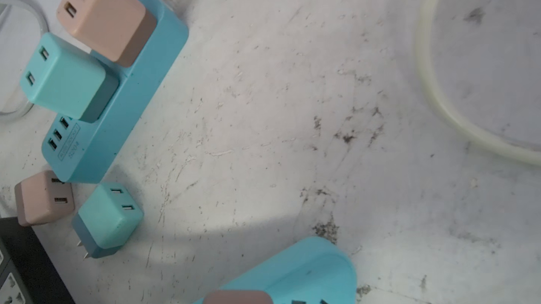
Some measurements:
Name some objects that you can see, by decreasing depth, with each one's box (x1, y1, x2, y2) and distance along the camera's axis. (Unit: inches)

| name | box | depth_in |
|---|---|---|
| teal power adapter | [72, 183, 144, 258] | 7.9 |
| teal power adapter | [20, 33, 118, 147] | 6.4 |

